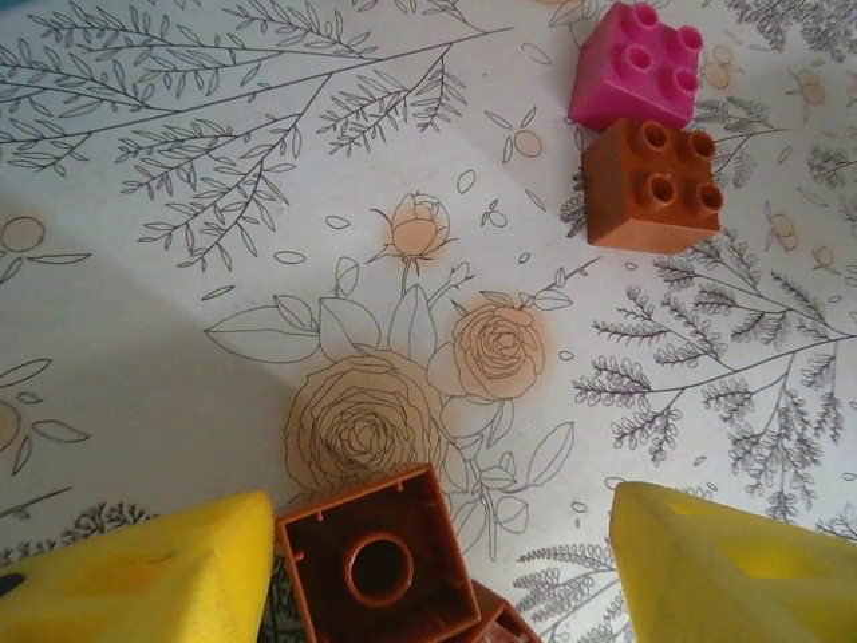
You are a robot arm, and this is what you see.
gripper pushed 0.08m where it points... still short of the floral-printed table cover at pixel (x=201, y=308)?
nope
Is the floral-printed table cover at pixel (x=201, y=308) sitting left or right of the fingertips?
left
In the picture from the camera on the wrist, what's the up/down difference between the floral-printed table cover at pixel (x=201, y=308) and the gripper's direction line? (in meters) Round it.
0.02 up
Left of the end effector or right of it, where's the upturned orange-red plastic brick at pixel (x=379, y=563)?
left
